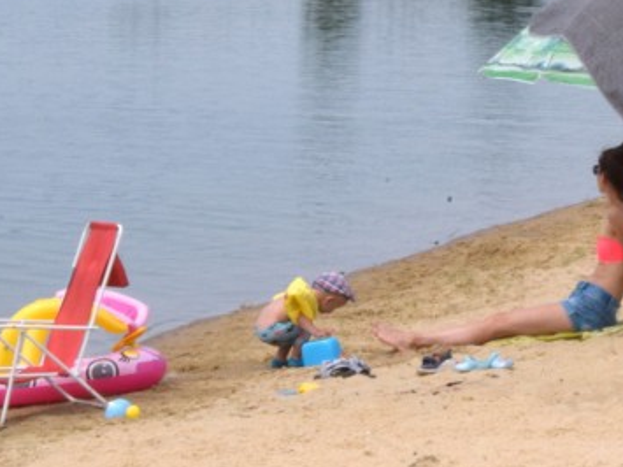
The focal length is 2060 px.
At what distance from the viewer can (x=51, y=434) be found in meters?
10.7

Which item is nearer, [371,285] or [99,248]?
[99,248]

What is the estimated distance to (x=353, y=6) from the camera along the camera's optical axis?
5522 centimetres

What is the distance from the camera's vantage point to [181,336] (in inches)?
552

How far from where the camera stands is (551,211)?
19500 millimetres

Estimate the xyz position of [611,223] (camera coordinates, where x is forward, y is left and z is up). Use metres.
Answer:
(11.33, -1.66, 0.05)

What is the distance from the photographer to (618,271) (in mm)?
11398

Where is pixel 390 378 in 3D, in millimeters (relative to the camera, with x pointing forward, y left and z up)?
(10858, -415, -759)

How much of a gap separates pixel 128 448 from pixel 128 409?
4.25ft

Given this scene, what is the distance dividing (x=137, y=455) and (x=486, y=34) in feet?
115

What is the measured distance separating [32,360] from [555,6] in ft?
11.7

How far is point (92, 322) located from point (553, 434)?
3630 millimetres

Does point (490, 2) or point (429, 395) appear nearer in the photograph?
point (429, 395)

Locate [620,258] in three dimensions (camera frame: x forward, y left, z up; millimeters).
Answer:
(11402, -1715, -144)

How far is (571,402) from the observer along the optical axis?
9554 millimetres

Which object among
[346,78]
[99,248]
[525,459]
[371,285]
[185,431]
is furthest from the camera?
[346,78]

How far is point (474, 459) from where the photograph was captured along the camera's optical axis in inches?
338

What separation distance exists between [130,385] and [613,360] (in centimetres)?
286

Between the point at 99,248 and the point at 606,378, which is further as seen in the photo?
the point at 99,248

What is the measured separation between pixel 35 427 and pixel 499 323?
2.58 metres

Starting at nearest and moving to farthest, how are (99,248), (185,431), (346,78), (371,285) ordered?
(185,431), (99,248), (371,285), (346,78)

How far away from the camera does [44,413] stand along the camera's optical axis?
451 inches

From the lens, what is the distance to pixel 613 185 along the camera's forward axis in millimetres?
11384
